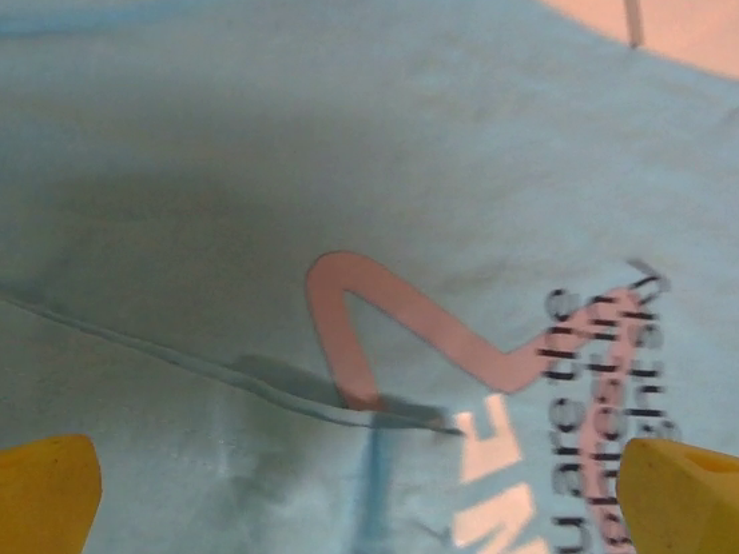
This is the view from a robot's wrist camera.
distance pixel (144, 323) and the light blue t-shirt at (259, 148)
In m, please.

0.07 m.

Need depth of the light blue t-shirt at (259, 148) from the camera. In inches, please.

7 in.

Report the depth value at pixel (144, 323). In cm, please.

15 cm.

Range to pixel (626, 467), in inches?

4 in.

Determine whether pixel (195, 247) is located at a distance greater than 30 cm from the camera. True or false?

False.

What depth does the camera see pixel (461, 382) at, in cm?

18 cm.

